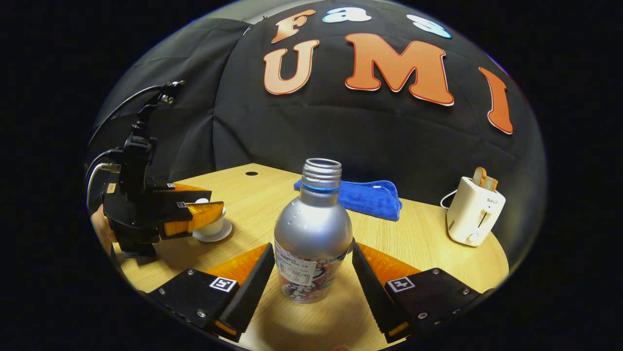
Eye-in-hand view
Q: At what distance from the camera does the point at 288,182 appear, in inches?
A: Roughly 21.7 in from the viewpoint.
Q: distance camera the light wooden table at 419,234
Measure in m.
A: Estimated at 0.287 m.
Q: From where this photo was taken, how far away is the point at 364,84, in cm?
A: It's about 37.0 cm away.
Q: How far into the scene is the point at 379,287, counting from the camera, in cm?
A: I'd say 6.9 cm.
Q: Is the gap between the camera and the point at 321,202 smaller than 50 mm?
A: no
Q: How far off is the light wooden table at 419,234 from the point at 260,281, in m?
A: That's roughly 0.355 m.
